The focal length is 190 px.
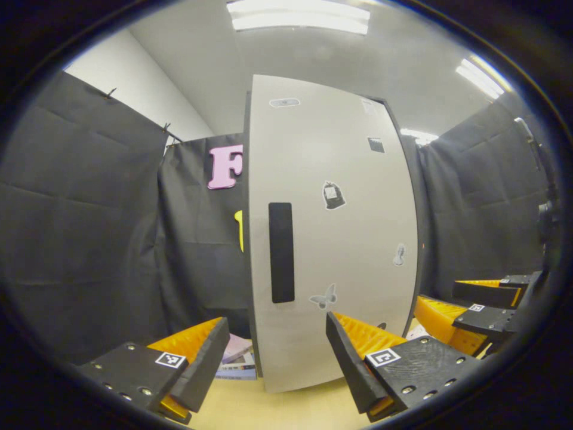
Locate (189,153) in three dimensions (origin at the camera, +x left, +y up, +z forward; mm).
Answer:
(710, 522, 1218)

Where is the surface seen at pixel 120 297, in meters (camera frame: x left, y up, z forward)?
(0.711, -0.407, 0.516)

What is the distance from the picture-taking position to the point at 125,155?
0.773 metres

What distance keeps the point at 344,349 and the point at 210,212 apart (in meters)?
1.125

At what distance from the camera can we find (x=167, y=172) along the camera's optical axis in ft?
3.639

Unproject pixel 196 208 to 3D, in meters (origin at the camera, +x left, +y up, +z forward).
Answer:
(0.553, 0.046, 1.077)

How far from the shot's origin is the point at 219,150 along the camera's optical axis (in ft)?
4.009

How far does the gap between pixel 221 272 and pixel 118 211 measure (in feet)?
2.239

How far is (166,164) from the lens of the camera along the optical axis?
1.145 metres

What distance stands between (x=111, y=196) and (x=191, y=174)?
59.8 cm

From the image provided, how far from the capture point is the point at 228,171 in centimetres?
119.3

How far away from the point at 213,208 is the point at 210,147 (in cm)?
55.1

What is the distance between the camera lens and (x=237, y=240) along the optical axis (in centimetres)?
105.7

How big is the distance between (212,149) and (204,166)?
6.85 inches

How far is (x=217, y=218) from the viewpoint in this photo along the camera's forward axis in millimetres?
1082

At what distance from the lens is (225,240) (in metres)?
1.050

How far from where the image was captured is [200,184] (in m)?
1.141
